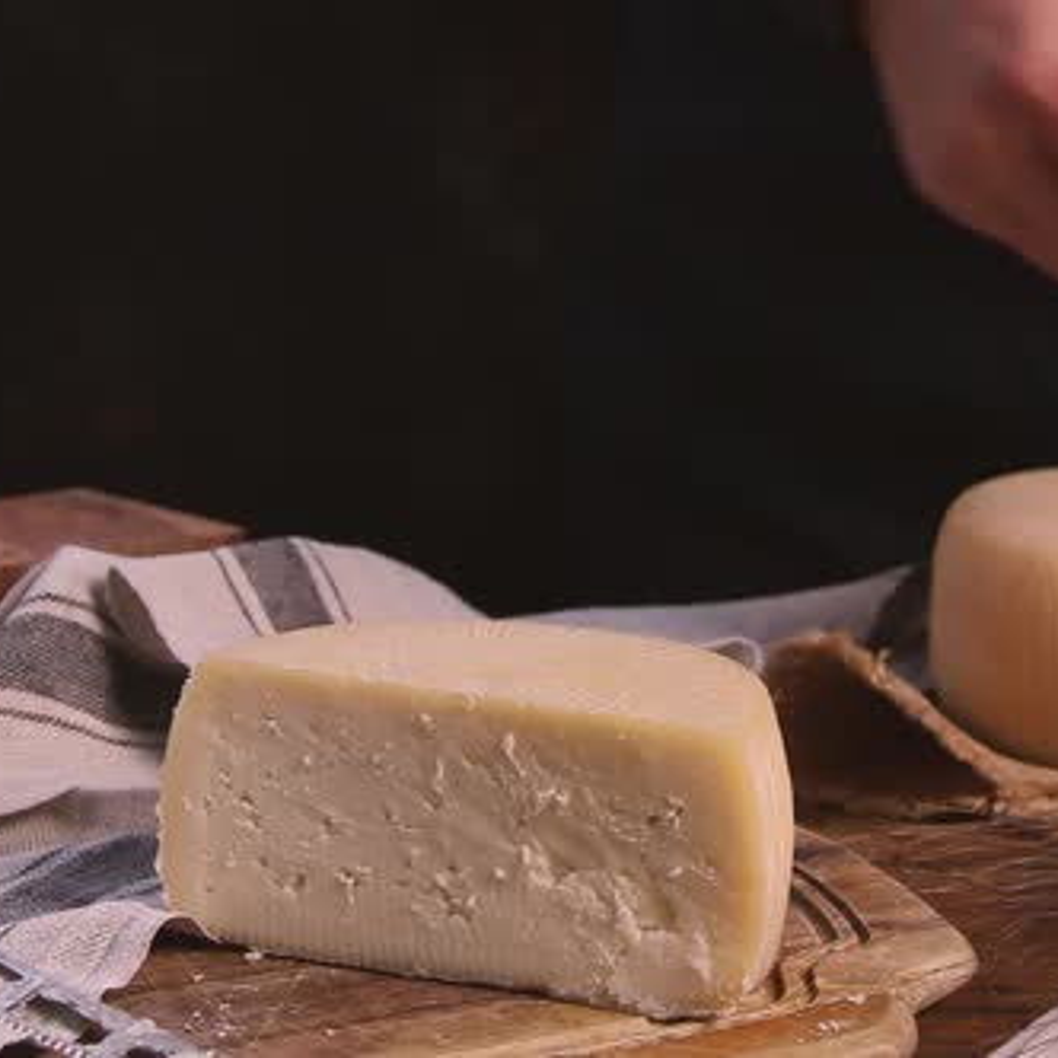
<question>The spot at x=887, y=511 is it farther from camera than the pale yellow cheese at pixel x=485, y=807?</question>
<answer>Yep.</answer>
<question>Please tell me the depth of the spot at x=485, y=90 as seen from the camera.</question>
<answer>The spot at x=485, y=90 sits about 168.8 centimetres away.</answer>
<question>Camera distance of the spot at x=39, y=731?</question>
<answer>111.9 centimetres, roughly.</answer>
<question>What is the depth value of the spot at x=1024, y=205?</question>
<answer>I'd estimate 104.2 centimetres.</answer>
